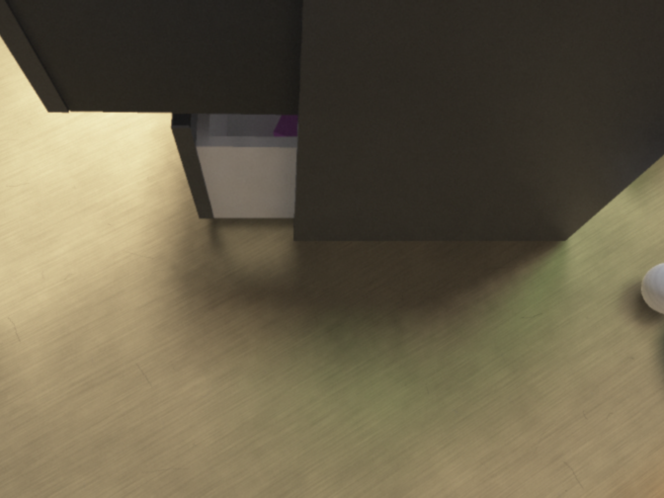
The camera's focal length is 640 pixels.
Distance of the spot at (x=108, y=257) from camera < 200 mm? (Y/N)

N

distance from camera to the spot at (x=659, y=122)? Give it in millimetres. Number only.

373

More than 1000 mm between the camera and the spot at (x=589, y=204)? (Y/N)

N

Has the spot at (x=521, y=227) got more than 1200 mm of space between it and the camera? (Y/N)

N

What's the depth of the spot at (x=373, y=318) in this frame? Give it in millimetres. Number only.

519

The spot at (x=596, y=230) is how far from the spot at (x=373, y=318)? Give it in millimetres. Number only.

216

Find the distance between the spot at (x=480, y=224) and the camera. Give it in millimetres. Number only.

515

